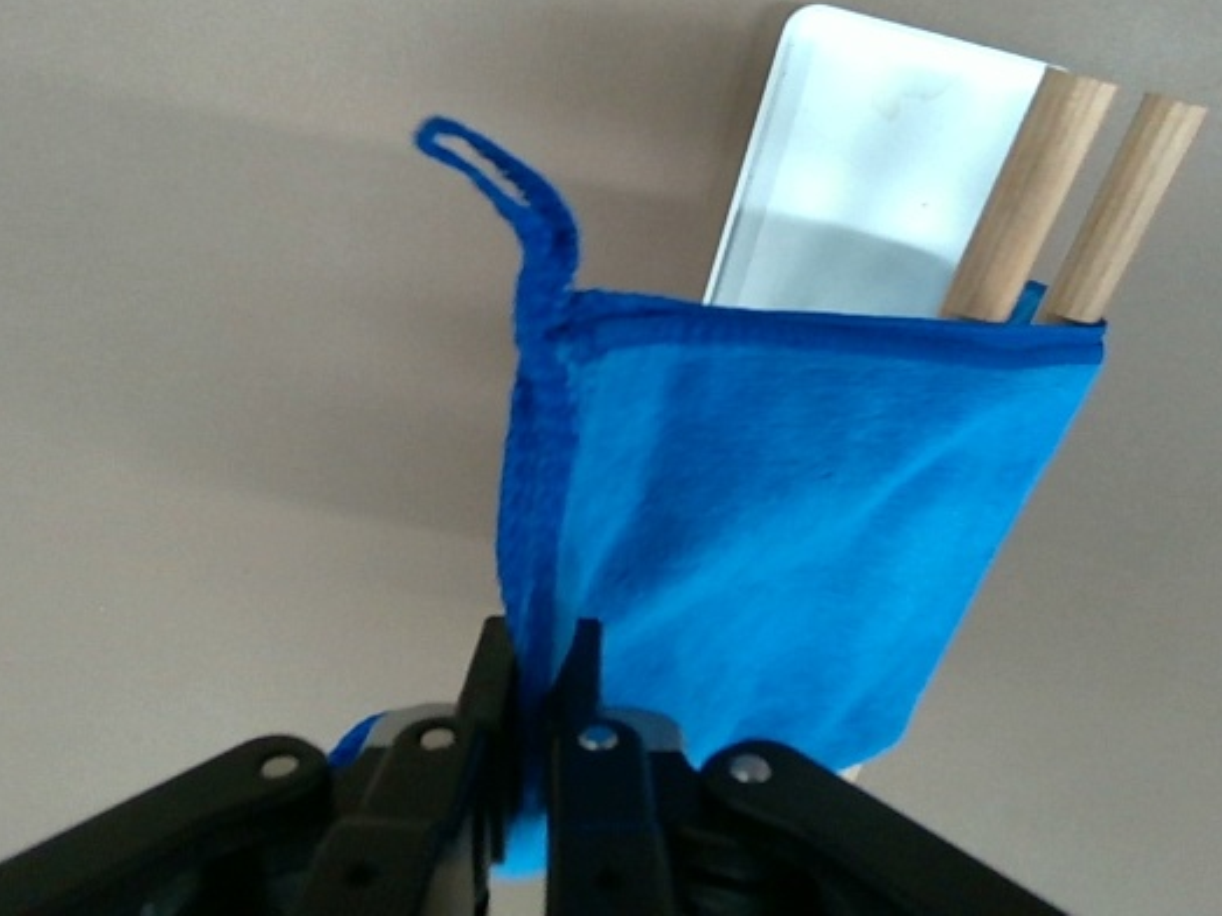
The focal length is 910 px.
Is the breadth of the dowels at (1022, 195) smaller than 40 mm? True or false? true
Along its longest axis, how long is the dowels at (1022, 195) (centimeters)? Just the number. 5.5
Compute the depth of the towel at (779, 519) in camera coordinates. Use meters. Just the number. 0.217
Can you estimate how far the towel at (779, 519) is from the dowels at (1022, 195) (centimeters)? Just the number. 9.2
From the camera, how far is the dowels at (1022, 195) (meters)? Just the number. 0.200
